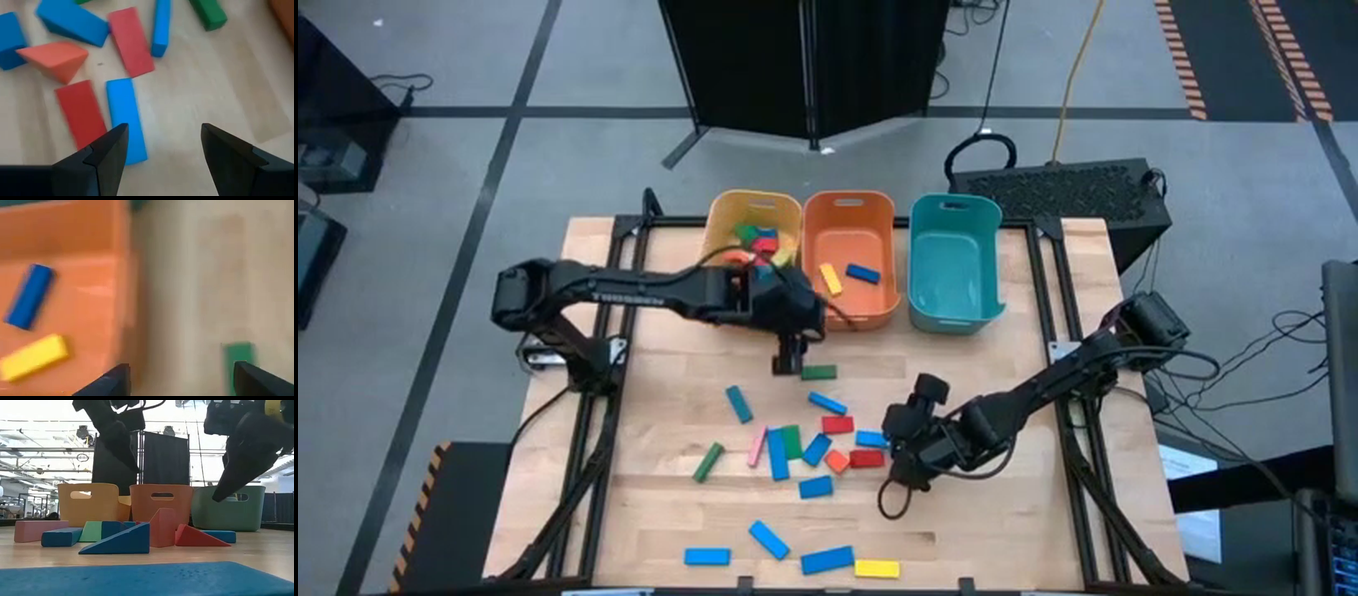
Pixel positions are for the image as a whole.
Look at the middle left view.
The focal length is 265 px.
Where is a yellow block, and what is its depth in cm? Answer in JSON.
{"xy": [33, 357], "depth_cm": 26.2}
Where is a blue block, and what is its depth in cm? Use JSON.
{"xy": [28, 295], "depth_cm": 28.1}
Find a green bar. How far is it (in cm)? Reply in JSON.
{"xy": [239, 353], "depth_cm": 22.8}
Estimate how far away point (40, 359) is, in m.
0.260
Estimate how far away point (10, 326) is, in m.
0.293
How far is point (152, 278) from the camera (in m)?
0.275
